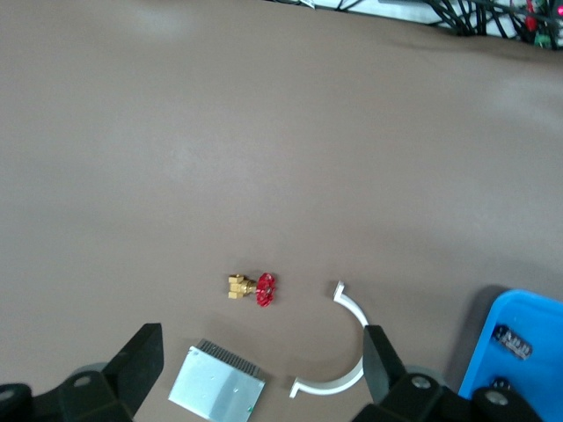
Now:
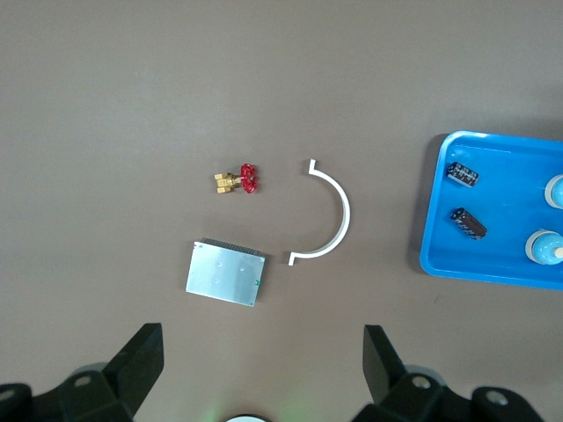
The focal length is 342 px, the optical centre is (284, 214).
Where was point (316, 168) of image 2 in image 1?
[343, 293]
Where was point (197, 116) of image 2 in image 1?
[225, 208]
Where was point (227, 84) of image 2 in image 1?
[264, 182]
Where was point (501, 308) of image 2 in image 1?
out of view
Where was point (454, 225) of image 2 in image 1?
hidden
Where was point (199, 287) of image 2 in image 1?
[183, 398]
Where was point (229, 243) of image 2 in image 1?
[229, 351]
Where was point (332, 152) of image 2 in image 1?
[364, 278]
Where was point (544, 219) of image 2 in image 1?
out of view
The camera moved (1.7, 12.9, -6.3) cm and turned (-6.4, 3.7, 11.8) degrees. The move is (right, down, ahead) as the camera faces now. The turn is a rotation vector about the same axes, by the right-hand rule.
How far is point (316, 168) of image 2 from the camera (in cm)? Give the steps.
Same point in image 1: (343, 293)
Lens distortion: small
Corrected for the turn = (343, 293) rotated by (6.4, -3.7, -11.8) degrees = (330, 242)
Disparity in y = 242 - 168 = 74 px
Pixels from centre = 242 - 214 = 28 px
Depth = (focal length * move down - pixels from centre * move ahead) / disparity = (342 * 12.9 - 28 * (-6.3)) / 74 = (4411.8 - (-176.4)) / 74 = 4588.2 / 74 = 62.0 cm
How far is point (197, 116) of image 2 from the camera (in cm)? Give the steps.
Same point in image 1: (225, 208)
Lens distortion: small
Corrected for the turn = (225, 208) rotated by (6.4, -3.7, -11.8) degrees = (198, 184)
Disparity in y = 184 - 116 = 68 px
Pixels from centre = 184 - 214 = -30 px
Depth = (focal length * move down - pixels from centre * move ahead) / disparity = (342 * 12.9 - (-30) * (-6.3)) / 68 = (4411.8 - 189) / 68 = 4222.8 / 68 = 62.1 cm
